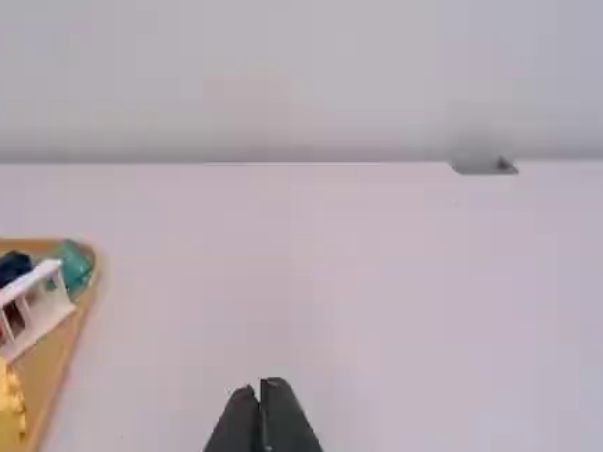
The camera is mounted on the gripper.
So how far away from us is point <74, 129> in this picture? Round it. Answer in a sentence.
Its depth is about 55 centimeters.
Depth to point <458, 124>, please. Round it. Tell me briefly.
Roughly 60 centimeters.
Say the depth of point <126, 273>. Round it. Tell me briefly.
Approximately 40 centimeters.
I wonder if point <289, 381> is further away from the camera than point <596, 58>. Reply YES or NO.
NO
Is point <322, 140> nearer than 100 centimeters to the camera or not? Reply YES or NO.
YES
